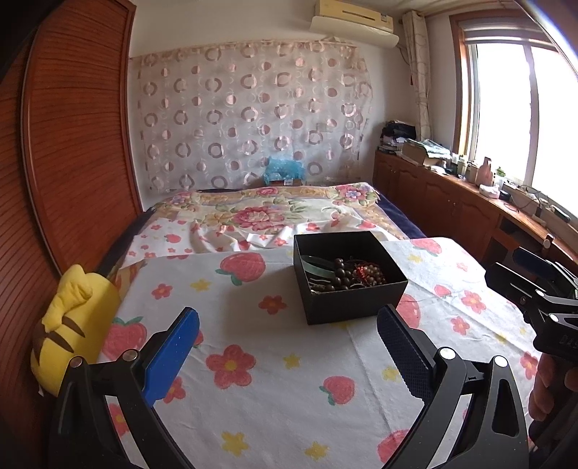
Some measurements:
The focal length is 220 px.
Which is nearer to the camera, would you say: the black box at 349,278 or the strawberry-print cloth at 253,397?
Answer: the strawberry-print cloth
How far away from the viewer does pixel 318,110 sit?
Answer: 179.9 centimetres
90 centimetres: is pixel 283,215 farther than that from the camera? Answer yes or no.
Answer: yes
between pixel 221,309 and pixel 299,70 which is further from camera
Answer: pixel 299,70
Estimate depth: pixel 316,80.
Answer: 163.7 centimetres
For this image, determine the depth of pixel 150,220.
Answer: 99.9 centimetres
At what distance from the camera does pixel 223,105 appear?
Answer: 164.4 centimetres
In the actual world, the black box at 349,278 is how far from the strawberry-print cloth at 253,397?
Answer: 19.8 centimetres
